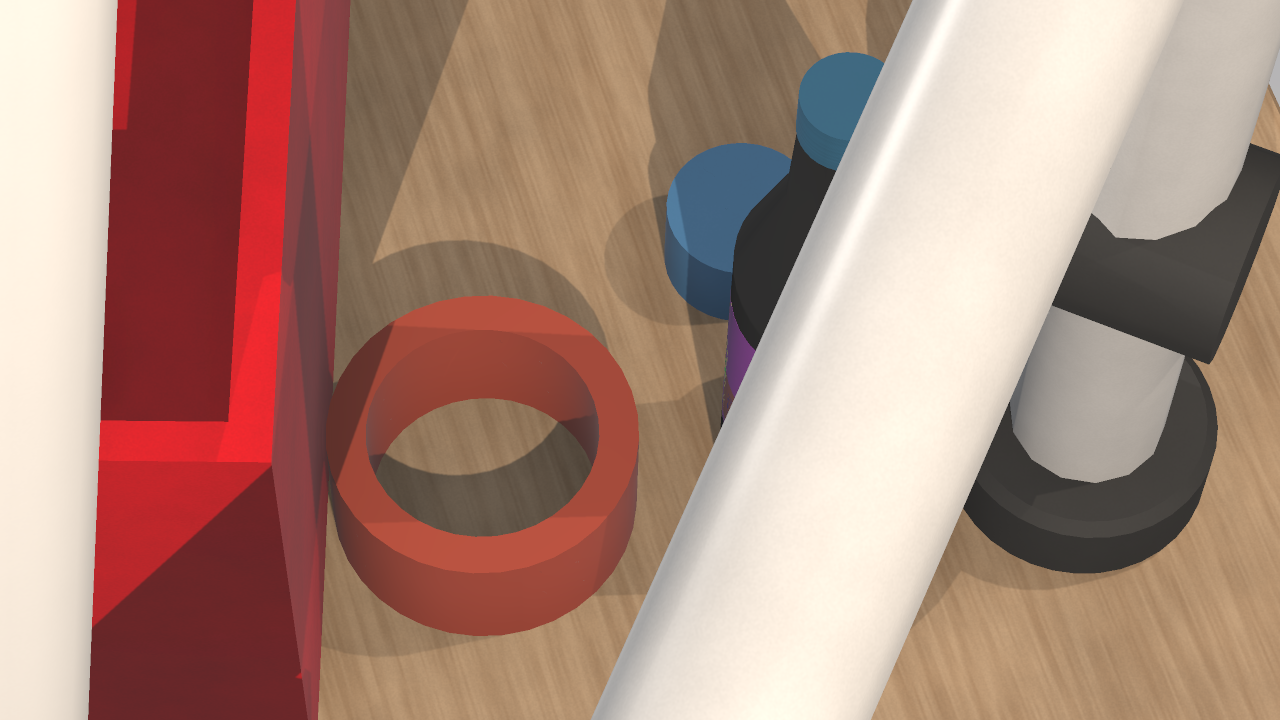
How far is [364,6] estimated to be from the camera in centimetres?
140.4

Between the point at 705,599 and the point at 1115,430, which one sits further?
the point at 1115,430

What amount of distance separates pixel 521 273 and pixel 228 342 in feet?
0.34

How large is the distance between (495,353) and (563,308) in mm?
53

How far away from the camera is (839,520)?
76.3 centimetres

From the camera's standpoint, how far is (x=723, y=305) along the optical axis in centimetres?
133.6

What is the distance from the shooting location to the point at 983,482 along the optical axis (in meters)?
1.28

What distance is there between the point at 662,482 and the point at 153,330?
7.19 inches

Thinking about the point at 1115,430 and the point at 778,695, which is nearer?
the point at 778,695

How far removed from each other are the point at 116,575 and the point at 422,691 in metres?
0.17

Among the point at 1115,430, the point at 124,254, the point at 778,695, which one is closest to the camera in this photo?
the point at 778,695

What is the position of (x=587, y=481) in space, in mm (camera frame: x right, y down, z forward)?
(-17, 39, 1260)

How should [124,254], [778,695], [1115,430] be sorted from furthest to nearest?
[124,254] → [1115,430] → [778,695]

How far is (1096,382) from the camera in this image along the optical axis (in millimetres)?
1219

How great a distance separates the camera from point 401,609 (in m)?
1.28

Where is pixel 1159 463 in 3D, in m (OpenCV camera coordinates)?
(0.171, 0.034, 1.281)

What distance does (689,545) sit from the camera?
77.4 centimetres

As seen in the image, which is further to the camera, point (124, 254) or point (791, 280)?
point (124, 254)

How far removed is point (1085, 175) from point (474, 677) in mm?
532

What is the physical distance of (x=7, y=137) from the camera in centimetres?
62.8

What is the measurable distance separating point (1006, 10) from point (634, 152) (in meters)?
0.60

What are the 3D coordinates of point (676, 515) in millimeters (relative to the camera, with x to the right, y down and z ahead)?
(12, 52, 1308)

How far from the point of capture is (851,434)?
2.514 ft
